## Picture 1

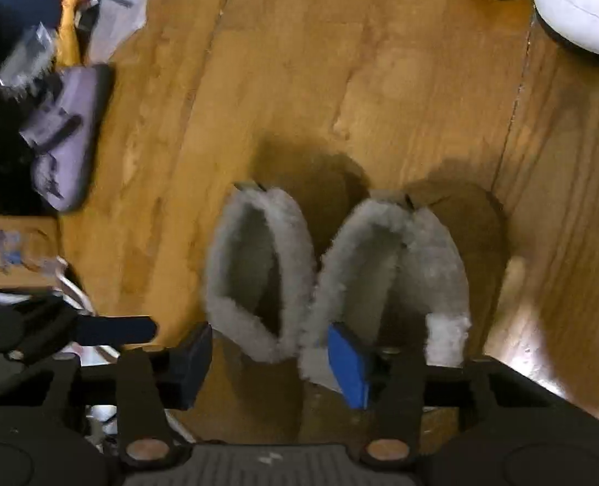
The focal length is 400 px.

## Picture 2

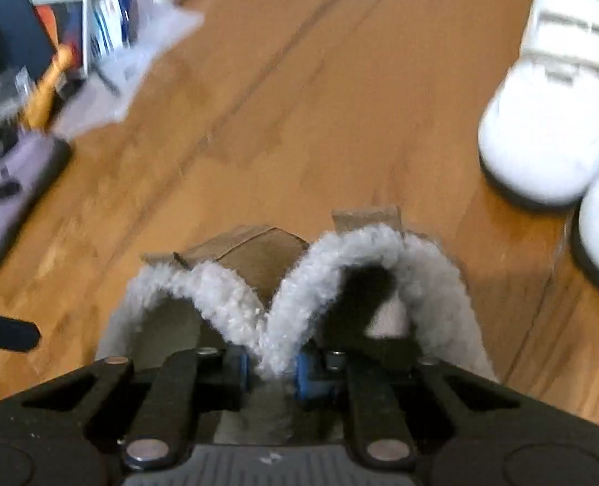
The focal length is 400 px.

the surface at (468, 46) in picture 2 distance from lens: 12.0 in
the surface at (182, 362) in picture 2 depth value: 3.5 in
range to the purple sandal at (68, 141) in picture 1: 20.9 in
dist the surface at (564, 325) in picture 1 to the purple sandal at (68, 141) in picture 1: 24.8 in
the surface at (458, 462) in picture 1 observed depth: 2.1 in
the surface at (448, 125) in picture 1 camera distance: 9.6 in
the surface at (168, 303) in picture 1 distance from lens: 16.5 in
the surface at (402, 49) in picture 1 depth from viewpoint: 10.3 in
